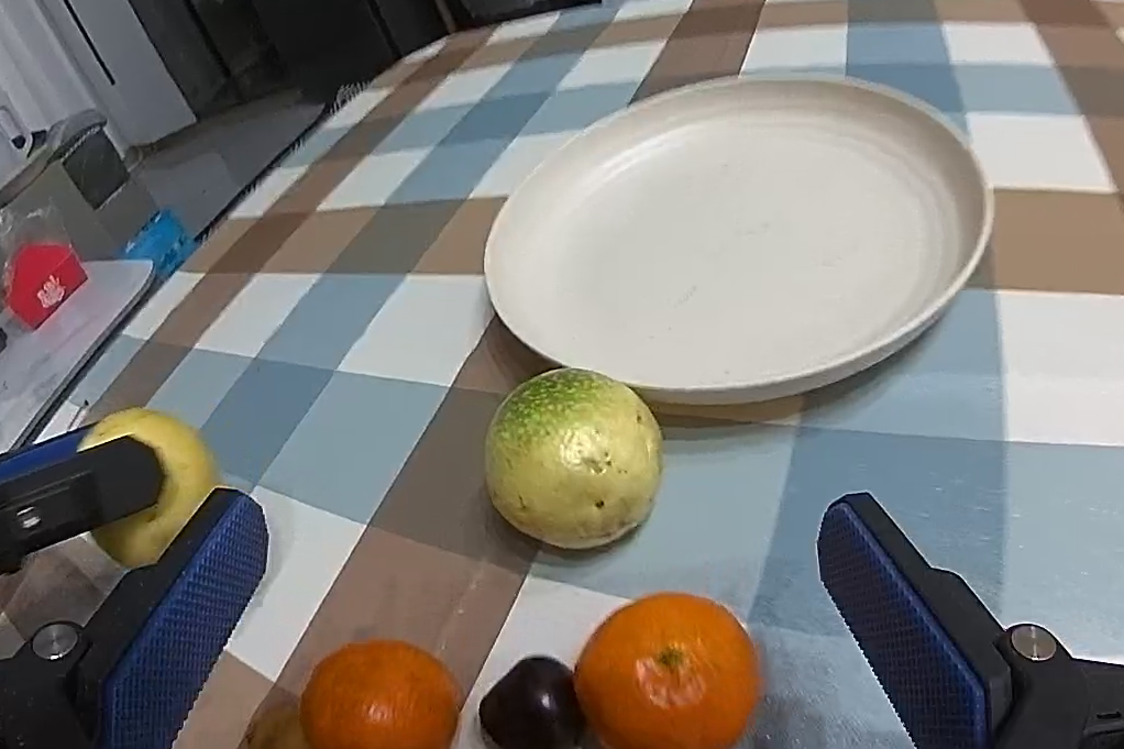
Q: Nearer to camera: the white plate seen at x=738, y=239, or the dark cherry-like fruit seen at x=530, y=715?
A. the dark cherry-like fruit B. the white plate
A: A
